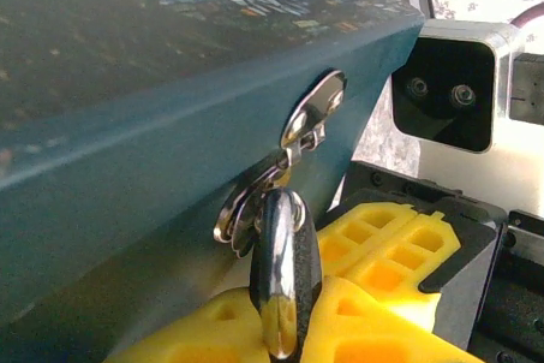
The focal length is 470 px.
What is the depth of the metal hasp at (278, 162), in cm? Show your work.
Actual size ≈ 3.7 cm
Endpoints: (226, 242), (339, 70)
Size in the image = √((339 − 226)² + (242 − 70)²) = 206 px
Depth = focal length × actual size / size in the image = 470 × 3.7 / 206 = 8.4 cm
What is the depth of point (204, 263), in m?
0.083
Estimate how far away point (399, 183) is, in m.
0.192
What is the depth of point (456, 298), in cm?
13.8
